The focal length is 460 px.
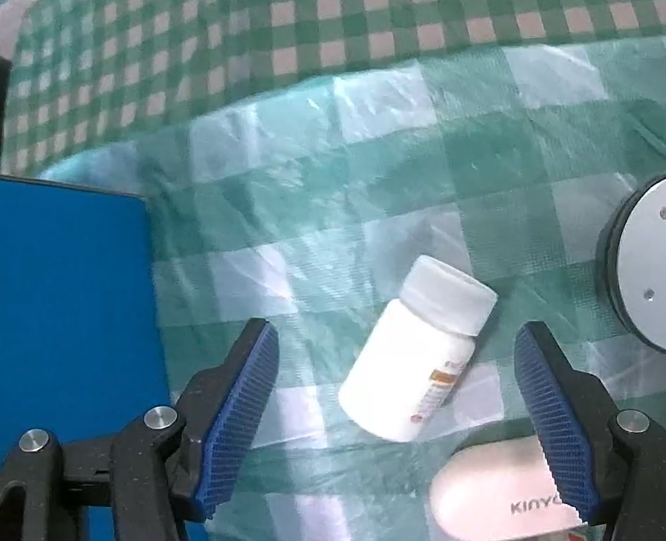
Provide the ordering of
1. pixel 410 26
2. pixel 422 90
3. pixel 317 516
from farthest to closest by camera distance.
pixel 410 26
pixel 317 516
pixel 422 90

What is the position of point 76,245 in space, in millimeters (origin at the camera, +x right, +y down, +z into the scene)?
(-98, -6, 155)

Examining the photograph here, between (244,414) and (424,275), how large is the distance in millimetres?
70

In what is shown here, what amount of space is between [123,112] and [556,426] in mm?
714

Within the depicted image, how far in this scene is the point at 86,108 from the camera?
2.169 ft

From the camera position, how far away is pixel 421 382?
0.448 ft

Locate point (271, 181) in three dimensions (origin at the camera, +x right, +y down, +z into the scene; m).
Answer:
(-0.025, -0.034, 0.177)

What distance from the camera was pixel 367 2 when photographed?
49.7cm

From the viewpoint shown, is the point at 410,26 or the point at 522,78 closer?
the point at 522,78

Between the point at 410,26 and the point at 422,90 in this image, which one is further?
the point at 410,26

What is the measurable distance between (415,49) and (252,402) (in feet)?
1.61

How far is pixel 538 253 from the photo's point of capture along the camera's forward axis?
150 mm

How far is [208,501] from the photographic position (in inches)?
2.81

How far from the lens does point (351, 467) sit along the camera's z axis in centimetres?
17.7

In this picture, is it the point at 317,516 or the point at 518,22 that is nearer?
the point at 317,516

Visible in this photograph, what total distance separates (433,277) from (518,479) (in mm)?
75

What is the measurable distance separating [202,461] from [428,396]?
82mm

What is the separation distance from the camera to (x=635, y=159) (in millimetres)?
135

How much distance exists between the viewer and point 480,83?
0.15 metres

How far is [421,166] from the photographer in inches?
6.29

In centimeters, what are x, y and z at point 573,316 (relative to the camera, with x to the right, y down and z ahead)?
(8.5, 1.9, 14.7)

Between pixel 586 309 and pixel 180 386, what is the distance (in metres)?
0.17

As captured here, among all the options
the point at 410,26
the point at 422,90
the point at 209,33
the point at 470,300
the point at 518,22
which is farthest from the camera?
the point at 209,33
